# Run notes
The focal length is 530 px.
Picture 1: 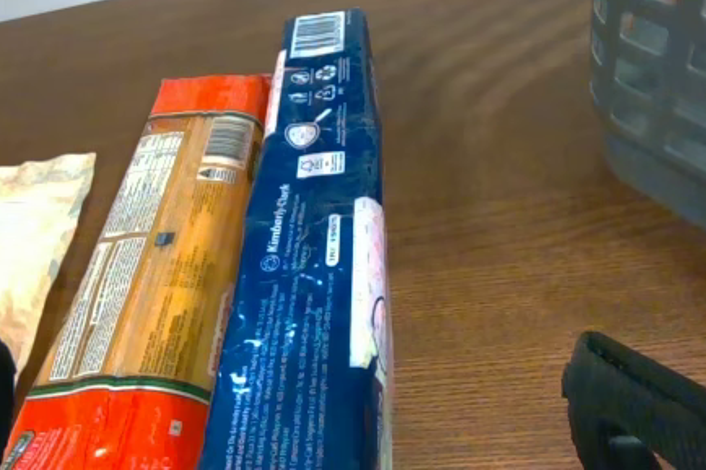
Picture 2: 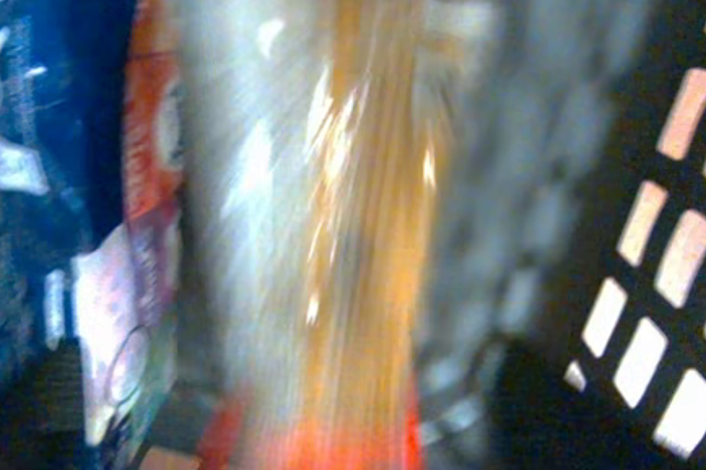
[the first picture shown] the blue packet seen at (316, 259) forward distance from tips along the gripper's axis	95 mm
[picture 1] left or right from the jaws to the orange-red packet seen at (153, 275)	left
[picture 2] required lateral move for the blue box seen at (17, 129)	left
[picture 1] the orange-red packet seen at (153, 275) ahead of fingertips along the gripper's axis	144 mm
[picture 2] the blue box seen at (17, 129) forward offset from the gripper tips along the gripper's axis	59 mm
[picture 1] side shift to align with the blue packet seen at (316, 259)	right: 3 mm
